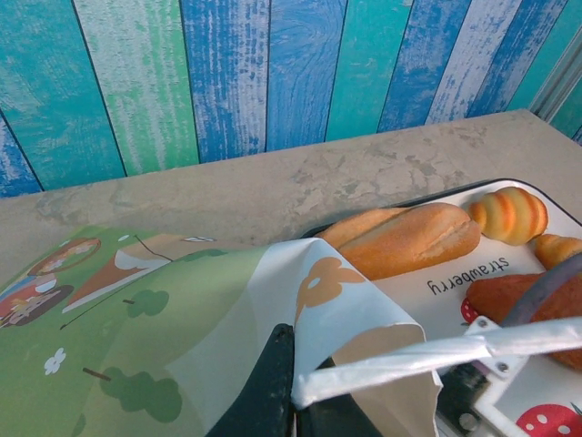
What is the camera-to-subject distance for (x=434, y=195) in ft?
1.52

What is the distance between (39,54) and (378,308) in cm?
40.0

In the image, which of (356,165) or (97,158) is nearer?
(97,158)

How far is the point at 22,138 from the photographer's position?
14.89 inches

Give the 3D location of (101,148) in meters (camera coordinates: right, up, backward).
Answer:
(-0.228, 0.083, -0.419)

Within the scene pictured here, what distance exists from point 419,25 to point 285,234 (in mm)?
334

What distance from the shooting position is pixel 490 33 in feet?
1.71

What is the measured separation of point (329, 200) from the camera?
0.44m

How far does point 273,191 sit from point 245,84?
135mm

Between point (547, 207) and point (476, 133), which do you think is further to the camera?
point (476, 133)

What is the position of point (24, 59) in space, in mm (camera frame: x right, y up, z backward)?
(-254, 150, -332)

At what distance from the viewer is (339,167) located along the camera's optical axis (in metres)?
0.49

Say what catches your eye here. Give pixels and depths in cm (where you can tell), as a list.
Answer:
- tray (509, 269)
- paper bag (346, 313): 8.9 cm

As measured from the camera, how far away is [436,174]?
0.50m

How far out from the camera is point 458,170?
50.5 centimetres

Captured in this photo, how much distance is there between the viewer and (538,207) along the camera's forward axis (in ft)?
1.29

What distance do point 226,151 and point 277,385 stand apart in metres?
0.45

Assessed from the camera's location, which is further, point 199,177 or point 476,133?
point 476,133
